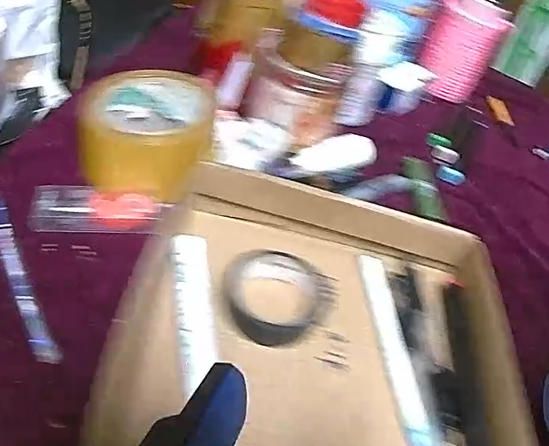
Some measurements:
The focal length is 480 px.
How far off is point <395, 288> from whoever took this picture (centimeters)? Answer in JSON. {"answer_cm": 30.4}
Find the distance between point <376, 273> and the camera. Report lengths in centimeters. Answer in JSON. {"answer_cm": 31.2}
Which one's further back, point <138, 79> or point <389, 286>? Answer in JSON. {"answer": "point <138, 79>"}
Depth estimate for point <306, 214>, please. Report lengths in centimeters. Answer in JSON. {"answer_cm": 31.8}
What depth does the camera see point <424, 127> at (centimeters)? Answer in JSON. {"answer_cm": 49.3}
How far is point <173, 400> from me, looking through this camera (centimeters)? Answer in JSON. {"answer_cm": 22.6}
